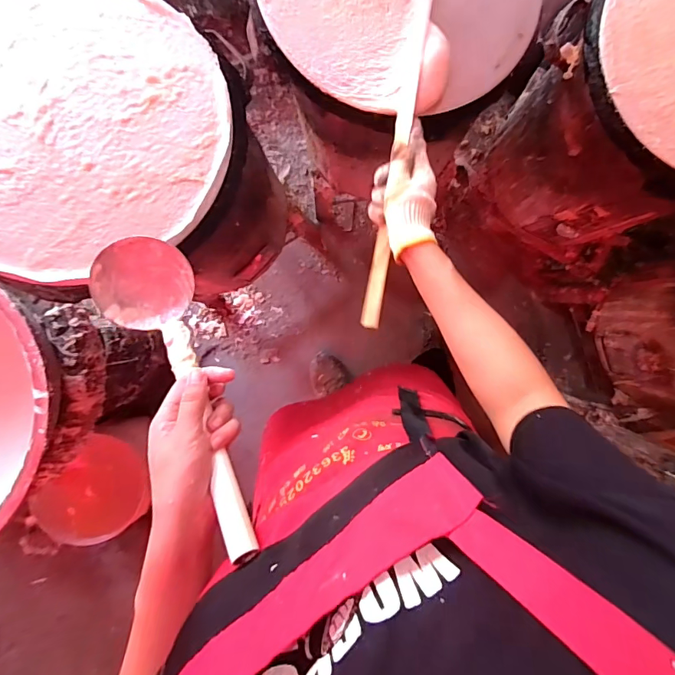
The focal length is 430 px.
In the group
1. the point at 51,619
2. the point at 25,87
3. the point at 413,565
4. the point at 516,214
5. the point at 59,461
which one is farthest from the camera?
the point at 51,619

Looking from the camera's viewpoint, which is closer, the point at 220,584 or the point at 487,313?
the point at 220,584

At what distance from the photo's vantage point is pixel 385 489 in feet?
1.046

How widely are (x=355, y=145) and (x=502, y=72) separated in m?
0.283

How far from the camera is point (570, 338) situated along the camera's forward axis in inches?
53.78

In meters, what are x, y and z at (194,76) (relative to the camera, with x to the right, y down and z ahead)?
(-0.173, -0.326, 0.530)

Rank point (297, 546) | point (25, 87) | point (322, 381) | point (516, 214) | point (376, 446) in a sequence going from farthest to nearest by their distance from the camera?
point (322, 381)
point (516, 214)
point (25, 87)
point (376, 446)
point (297, 546)

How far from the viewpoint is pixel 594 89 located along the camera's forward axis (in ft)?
1.724

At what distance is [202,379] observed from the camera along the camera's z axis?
39.6cm

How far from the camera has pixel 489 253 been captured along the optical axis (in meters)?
1.469

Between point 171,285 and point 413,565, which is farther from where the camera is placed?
point 171,285

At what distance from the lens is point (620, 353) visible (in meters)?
0.958

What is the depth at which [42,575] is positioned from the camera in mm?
1542

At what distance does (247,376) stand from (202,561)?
110.2 centimetres

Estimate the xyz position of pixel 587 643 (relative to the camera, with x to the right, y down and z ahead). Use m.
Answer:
(0.106, 0.127, 0.182)

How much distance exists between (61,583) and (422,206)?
1.702 metres

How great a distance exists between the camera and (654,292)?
2.866 ft

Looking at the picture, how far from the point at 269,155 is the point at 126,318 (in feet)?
3.600

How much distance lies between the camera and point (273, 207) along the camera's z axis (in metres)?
0.873

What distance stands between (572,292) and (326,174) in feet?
2.616

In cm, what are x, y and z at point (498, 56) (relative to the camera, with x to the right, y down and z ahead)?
(21.6, -37.7, 51.7)

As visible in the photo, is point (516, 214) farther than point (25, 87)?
Yes

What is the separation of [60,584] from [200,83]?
1.642 metres
